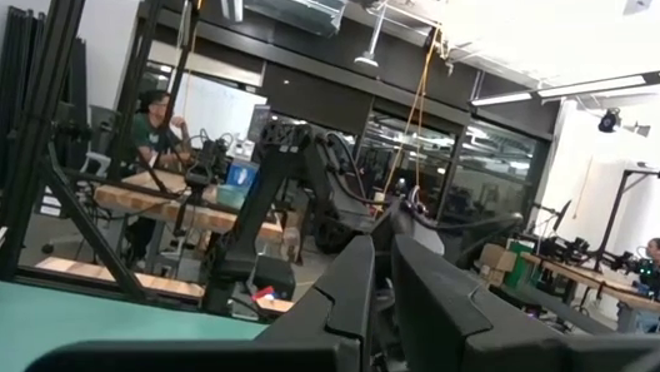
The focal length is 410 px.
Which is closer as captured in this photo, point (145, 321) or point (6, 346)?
point (6, 346)

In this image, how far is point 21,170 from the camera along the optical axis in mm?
710

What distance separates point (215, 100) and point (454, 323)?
4.864 metres

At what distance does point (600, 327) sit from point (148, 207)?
2.885 meters

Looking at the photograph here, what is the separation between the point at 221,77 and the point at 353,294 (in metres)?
5.059

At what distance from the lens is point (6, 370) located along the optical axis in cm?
52.3

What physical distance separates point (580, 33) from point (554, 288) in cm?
221.6

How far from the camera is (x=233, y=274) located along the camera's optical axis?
79.9cm

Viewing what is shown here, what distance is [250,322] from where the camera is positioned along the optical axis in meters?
0.798

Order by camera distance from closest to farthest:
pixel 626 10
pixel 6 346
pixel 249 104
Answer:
pixel 6 346 < pixel 626 10 < pixel 249 104

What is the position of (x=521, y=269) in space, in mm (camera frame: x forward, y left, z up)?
(3522, -1719, -749)

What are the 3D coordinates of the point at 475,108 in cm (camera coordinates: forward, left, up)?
(486.9, -178.8, 95.0)

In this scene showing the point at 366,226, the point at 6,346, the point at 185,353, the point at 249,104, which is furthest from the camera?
the point at 249,104

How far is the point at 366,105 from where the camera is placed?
483.7 cm

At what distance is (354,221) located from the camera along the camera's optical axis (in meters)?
0.474

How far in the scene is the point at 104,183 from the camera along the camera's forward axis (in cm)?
178.2

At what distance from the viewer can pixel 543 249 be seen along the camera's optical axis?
3.529 meters

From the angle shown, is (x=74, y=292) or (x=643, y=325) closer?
(x=74, y=292)

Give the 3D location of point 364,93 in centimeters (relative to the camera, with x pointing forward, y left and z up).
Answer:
(483.0, -41.7, 110.4)

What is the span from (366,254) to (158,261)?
220.3 centimetres

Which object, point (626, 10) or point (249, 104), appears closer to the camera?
point (626, 10)

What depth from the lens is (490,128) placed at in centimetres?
489.0

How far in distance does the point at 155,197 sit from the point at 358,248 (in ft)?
5.984
